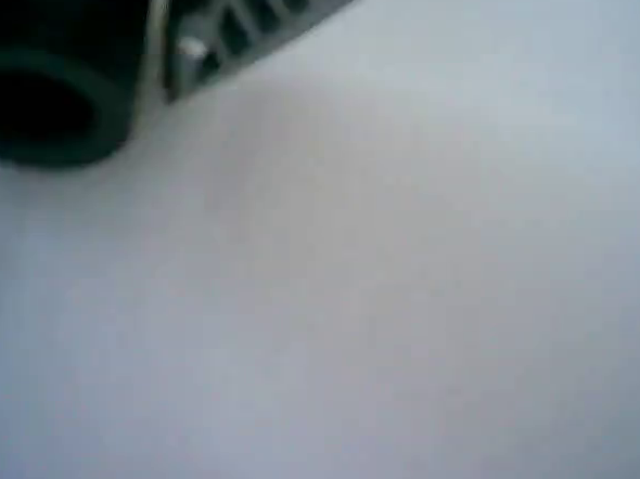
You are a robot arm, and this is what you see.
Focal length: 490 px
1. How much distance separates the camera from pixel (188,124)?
roughly 12 cm
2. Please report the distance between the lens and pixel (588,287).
roughly 14 cm
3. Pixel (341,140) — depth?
roughly 12 cm
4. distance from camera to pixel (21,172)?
roughly 13 cm
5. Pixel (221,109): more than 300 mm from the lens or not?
nope
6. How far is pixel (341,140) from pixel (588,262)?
roughly 8 cm
